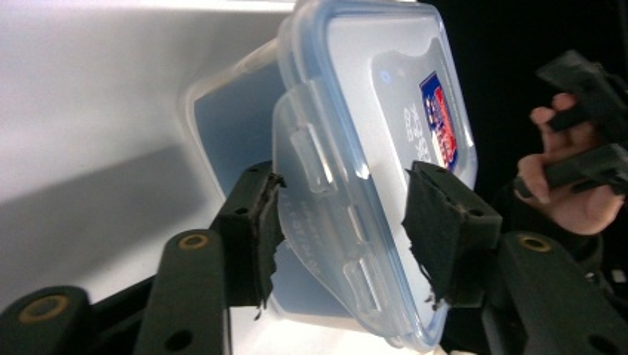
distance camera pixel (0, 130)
Close to 8.3 cm.
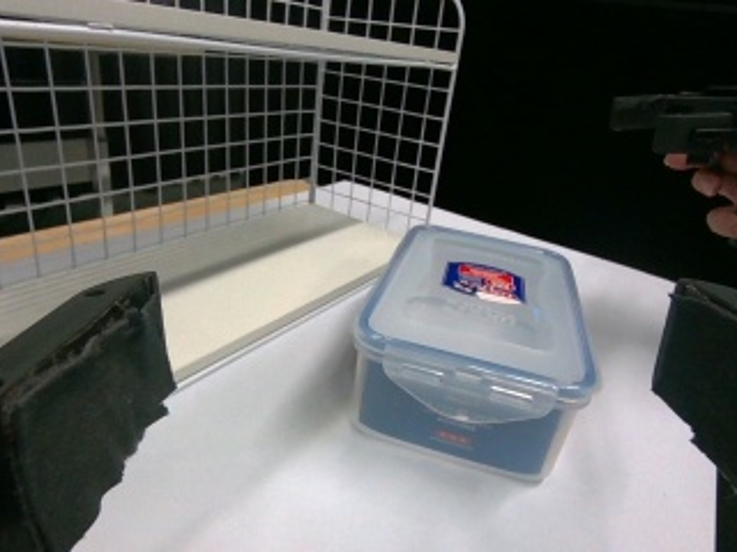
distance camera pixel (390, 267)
Close to 32.4 cm.
